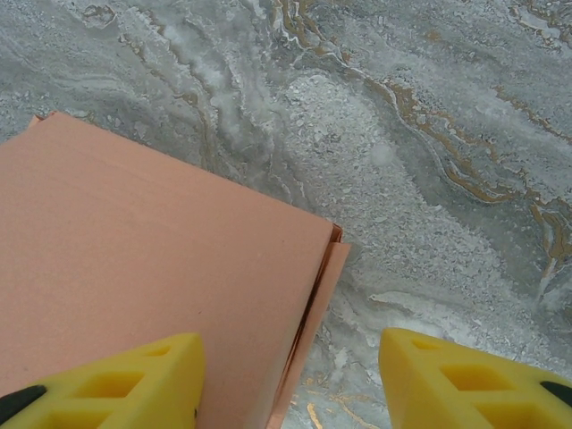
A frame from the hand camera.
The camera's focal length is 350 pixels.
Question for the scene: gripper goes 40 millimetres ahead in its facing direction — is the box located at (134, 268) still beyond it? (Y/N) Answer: N
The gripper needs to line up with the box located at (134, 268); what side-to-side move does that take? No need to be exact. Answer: left: 51 millimetres
